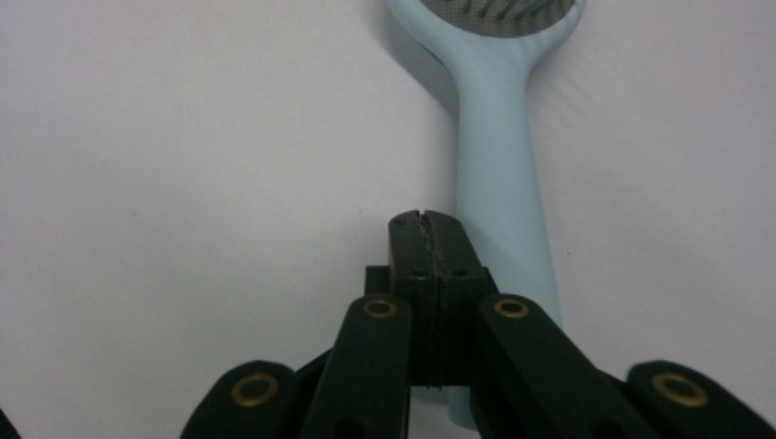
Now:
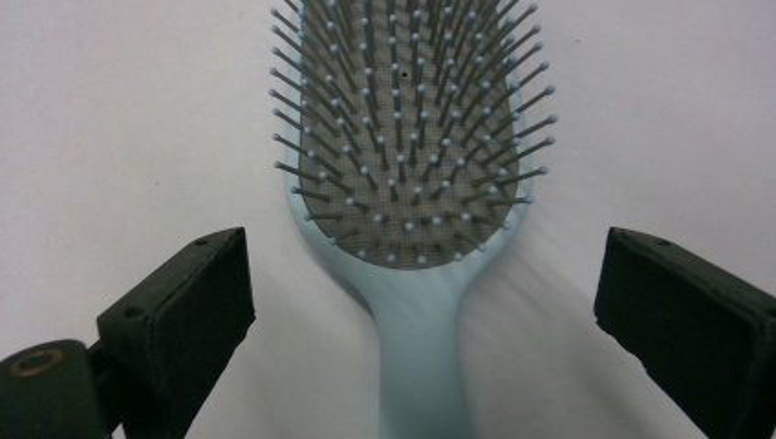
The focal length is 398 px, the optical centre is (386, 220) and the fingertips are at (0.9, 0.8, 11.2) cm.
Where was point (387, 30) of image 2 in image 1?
out of view
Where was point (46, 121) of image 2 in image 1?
out of view
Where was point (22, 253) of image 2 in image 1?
[105, 15]
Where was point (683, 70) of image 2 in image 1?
out of view
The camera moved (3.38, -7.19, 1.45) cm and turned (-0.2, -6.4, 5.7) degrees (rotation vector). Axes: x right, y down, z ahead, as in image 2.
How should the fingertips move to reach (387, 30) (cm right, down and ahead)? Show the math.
Same point in image 1: out of view, so can't triangulate
Depth by eye: about 11.1 cm
Right of the camera = (x - centre x) * depth / focal length = (387 - 386) * 11.1 / 398 = 0.0 cm
Down from the camera = (y - centre y) * depth / focal length = (30 - 220) * 11.1 / 398 = -5.3 cm
Offset = (right, down, depth) - fingertips = (0.0, -5.3, 11.1) - (0.9, 0.8, 11.2) = (-0.9, -6.1, -0.1) cm
Is that point where the fingertips would close? no
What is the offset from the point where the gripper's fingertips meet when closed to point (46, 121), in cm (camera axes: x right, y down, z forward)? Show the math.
Same point in image 1: out of view, so can't triangulate
Depth by eye: about 14.1 cm
Right of the camera: about -12.2 cm
Down from the camera: about -3.5 cm
Offset = (right, down, depth) - fingertips = (-12.2, -3.5, 14.1) - (0.9, 0.8, 11.2) = (-13.1, -4.3, 2.9) cm
Is that point where the fingertips would close? no
